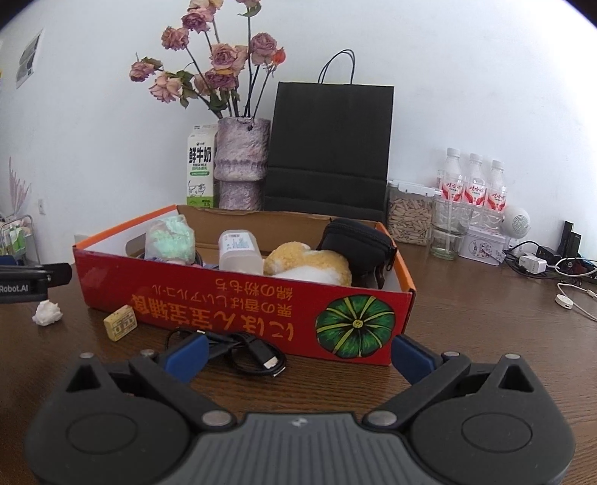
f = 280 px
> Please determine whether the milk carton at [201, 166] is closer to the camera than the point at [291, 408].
No.
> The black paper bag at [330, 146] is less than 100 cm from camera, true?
Yes.
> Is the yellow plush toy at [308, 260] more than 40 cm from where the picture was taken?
No.
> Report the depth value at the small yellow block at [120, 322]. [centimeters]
21.1 cm.
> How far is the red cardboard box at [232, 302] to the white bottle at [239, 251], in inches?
2.4 in.
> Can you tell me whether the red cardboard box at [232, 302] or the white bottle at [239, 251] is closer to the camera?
The red cardboard box.
